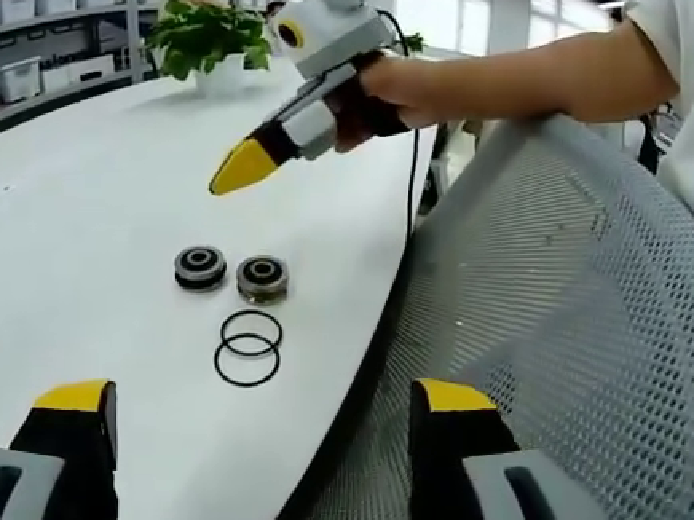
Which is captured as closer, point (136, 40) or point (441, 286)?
point (441, 286)

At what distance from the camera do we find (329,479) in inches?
7.12

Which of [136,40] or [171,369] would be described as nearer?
[171,369]

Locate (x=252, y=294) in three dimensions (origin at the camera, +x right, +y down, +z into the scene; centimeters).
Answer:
(-7.1, 2.7, 24.8)

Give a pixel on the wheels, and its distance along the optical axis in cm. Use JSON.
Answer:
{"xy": [201, 267], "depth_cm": 25.3}

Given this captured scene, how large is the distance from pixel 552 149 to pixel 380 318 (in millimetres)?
200

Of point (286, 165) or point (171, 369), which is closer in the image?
point (171, 369)

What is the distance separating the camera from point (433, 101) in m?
0.242

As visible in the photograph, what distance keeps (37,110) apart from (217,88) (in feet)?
6.908

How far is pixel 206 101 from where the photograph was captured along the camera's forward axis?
31.01 inches

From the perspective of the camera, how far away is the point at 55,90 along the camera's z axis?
4.789 ft

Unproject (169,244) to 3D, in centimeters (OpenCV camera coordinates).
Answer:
(-17.0, -1.3, 29.4)

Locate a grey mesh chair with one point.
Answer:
[573, 321]

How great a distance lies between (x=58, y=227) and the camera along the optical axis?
11.13 inches

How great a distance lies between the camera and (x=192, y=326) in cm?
22.7

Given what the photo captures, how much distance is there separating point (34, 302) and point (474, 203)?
1.365 feet

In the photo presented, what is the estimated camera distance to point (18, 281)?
0.208 metres

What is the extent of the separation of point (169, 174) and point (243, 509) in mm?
423

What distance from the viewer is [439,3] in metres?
4.308
